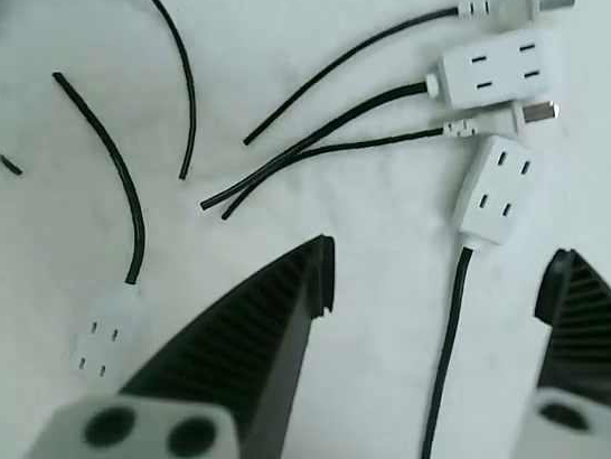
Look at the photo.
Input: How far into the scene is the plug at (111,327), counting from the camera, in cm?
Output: 29.2 centimeters.
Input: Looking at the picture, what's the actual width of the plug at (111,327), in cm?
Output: About 3.1 centimeters, judging by the image.
